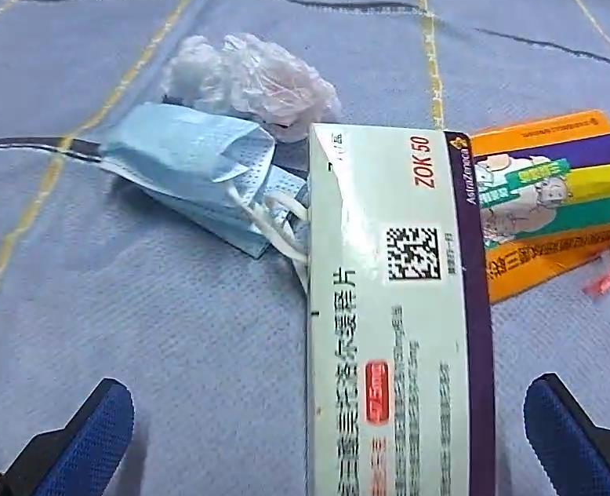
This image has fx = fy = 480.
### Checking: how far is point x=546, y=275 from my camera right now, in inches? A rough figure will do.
Approx. 6 in.

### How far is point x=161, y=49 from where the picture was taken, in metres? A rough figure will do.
Approx. 0.24 m.

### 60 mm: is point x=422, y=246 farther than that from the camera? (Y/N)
Y.

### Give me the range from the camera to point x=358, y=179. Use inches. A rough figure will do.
Approx. 5 in.

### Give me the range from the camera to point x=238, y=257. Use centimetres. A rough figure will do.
Approx. 16 cm.

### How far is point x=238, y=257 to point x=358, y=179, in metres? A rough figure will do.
Approx. 0.06 m.

